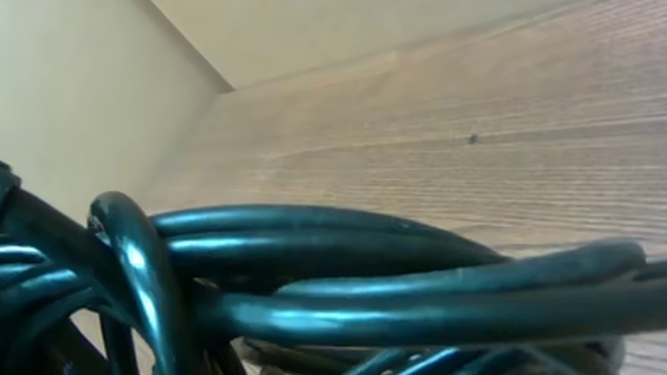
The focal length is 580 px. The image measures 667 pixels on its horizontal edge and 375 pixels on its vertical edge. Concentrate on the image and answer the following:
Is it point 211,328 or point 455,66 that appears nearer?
point 211,328

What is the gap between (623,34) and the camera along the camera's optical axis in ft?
1.652

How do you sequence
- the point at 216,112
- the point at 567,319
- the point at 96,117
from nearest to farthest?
the point at 567,319
the point at 96,117
the point at 216,112

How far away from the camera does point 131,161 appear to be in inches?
40.68

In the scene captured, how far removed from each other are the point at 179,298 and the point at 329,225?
22 millimetres

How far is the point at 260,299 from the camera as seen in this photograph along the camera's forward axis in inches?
2.95

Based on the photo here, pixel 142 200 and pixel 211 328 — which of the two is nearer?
pixel 211 328

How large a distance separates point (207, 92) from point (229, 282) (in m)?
1.095

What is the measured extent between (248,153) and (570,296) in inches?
31.20

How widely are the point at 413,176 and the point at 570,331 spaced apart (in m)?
0.493

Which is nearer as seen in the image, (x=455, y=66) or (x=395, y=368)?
(x=395, y=368)

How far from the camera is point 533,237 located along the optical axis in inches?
16.67

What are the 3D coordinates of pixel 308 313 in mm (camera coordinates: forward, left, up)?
(70, 3, -15)

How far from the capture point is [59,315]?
3.52 inches

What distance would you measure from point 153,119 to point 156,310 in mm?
1048

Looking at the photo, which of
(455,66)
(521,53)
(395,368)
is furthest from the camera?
(455,66)

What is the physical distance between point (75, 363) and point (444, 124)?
0.508 meters

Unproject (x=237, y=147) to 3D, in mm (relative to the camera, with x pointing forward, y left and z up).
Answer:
(879, 149, 62)

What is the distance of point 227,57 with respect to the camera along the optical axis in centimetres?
100.1

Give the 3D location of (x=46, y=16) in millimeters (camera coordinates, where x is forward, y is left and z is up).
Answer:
(944, 503, 301)

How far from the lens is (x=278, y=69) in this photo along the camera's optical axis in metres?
0.945

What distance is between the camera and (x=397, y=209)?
53.8 centimetres

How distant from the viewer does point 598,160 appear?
43.4 cm
